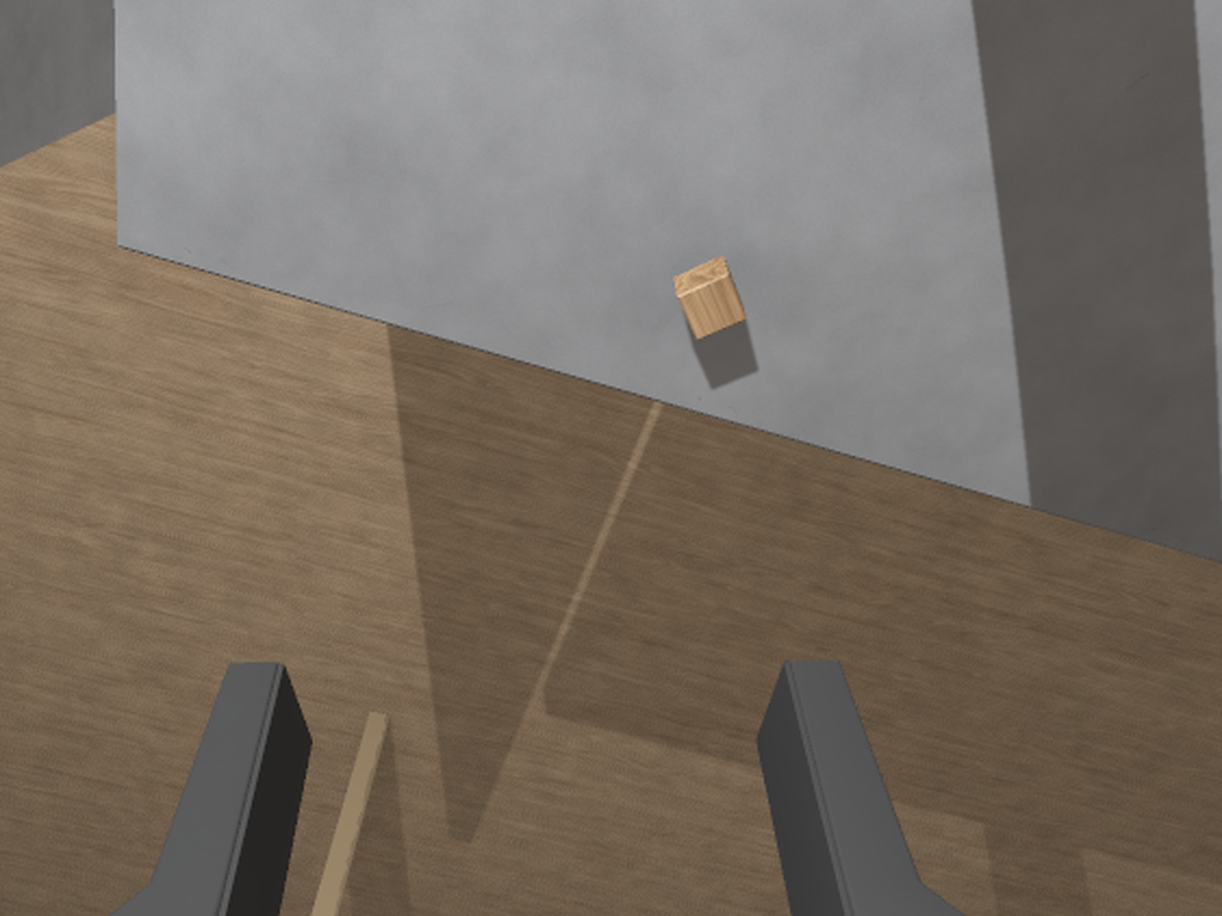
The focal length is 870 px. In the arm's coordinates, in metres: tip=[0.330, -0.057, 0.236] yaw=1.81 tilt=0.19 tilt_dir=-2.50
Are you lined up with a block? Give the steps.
Block: at (708, 298)
Spot straight below the gripper: (582, 175)
Gap right in the picture: about 0.055 m
Gap up in the picture: about -0.043 m
Picture right, in the arm's axes = (cos(yaw), sin(yaw)) = (cos(1.81), sin(1.81)) = (-0.237, 0.972)
Picture up, in the arm's axes = (-sin(yaw), cos(yaw)) = (-0.972, -0.237)
Move = gap right * picture right + gap up * picture up = 0.055 * (-0.237, 0.972) + (-0.043) * (-0.972, -0.237) = (0.029, 0.064) m
New position = tip + move = (0.330, -0.057) + (0.029, 0.064) = (0.359, 0.007) m
Distance to move = sqrt(0.029^2 + 0.064^2) = 0.070 m
Lined up (within 0.02 m)? 0.070 >= 0.02, so no
